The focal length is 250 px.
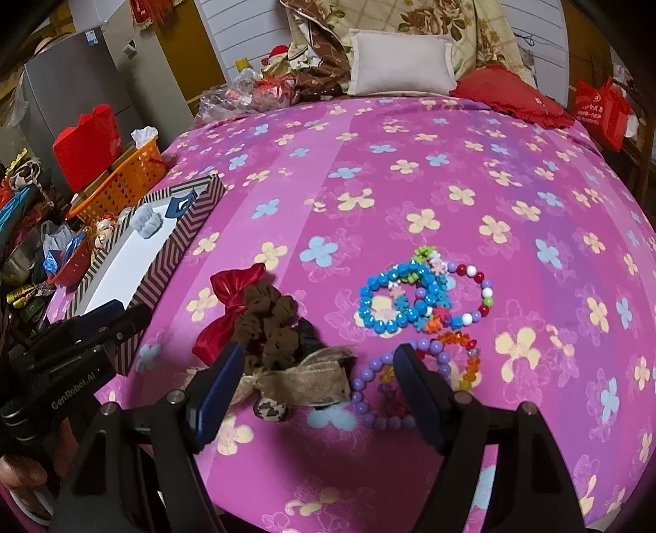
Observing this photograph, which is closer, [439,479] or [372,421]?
[439,479]

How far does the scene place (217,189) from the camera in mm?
362

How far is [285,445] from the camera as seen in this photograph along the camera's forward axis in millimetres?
149

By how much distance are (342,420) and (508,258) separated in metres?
0.209

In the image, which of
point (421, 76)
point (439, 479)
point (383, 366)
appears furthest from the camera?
point (421, 76)

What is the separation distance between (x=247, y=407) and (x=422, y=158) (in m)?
0.382

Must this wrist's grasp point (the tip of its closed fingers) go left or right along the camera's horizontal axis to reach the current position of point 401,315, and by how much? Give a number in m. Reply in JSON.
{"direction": "right", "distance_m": 0.062}

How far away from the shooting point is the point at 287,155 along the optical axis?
0.414 metres

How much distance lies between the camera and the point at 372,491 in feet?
0.383

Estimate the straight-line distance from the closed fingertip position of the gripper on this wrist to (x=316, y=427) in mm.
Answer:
70

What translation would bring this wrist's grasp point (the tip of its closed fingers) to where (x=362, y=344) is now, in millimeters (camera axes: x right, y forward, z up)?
(33, 54, -12)

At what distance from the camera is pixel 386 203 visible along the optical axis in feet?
0.897

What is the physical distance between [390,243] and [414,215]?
2.05 inches

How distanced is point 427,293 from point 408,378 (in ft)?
0.350

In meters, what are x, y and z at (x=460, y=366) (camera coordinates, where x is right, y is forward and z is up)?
(0.104, 0.152, -0.062)

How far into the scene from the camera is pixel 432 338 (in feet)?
0.557

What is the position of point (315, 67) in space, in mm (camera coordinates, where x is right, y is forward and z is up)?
(-2, 699, 808)

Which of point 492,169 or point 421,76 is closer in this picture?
point 492,169

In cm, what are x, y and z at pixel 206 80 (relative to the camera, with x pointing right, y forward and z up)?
(-61.3, 96.1, 111.6)

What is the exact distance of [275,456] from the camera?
5.70 inches

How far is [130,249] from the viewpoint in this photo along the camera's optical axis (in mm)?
369

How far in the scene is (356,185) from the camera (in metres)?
0.305

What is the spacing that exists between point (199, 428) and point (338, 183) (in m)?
0.318

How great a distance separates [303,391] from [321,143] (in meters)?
0.423

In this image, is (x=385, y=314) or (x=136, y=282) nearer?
(x=385, y=314)

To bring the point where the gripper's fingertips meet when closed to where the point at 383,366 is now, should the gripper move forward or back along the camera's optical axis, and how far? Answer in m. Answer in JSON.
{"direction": "forward", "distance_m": 0.036}

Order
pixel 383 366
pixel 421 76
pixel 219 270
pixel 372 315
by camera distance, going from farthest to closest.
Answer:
pixel 421 76 > pixel 219 270 > pixel 372 315 > pixel 383 366
